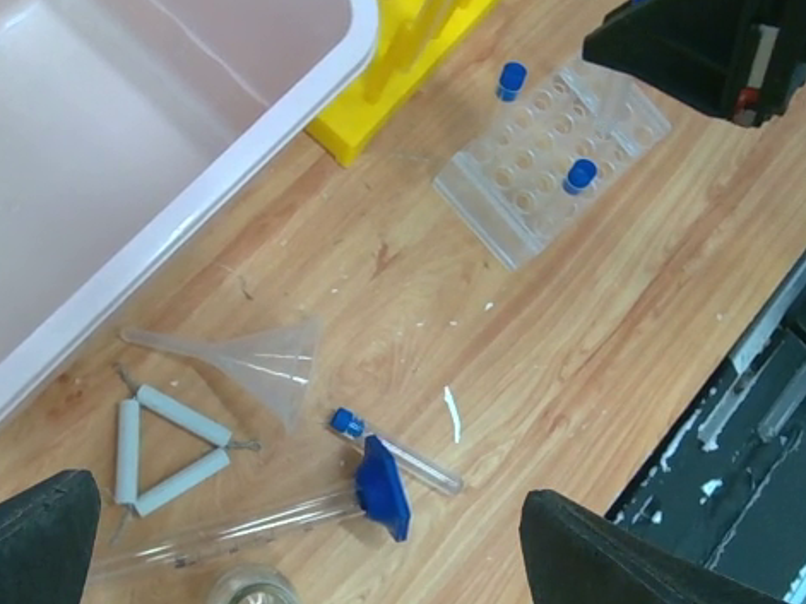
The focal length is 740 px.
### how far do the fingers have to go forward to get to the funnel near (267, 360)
204 millimeters

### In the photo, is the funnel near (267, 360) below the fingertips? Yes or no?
no

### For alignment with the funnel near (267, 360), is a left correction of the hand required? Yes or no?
yes

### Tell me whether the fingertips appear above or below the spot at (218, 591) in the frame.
above

